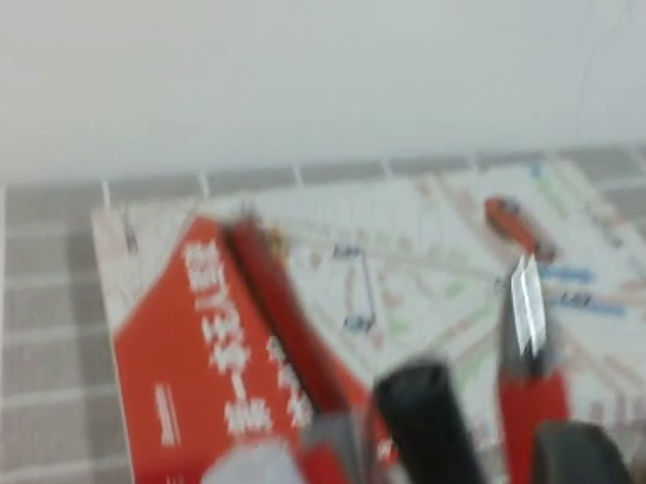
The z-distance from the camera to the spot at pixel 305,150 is 55.0 cm.
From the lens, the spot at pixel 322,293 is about 42.4 cm away.
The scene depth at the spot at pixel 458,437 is 18.4 cm.
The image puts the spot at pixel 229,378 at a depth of 37.6 cm.
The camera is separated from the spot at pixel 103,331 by 42.5 cm.
